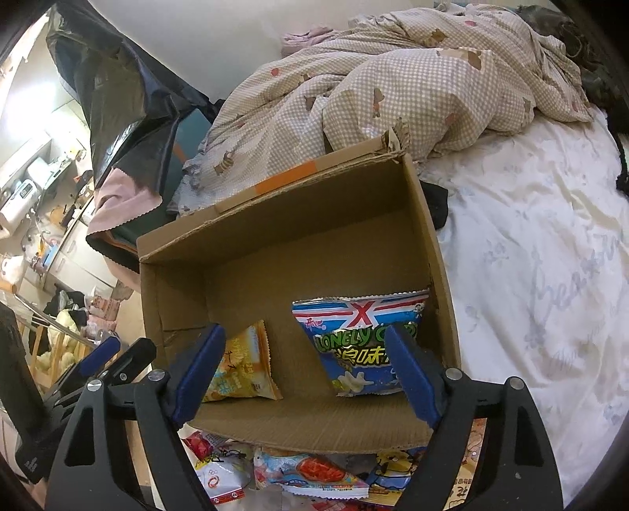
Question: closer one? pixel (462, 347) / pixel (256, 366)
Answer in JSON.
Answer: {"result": "pixel (462, 347)"}

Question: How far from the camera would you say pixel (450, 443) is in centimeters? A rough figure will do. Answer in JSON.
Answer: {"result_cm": 4}

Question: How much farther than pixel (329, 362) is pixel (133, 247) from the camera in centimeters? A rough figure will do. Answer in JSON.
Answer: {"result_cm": 29}

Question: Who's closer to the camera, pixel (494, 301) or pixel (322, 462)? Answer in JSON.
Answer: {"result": "pixel (322, 462)"}

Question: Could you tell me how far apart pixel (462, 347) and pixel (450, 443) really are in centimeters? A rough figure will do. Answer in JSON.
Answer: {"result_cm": 17}

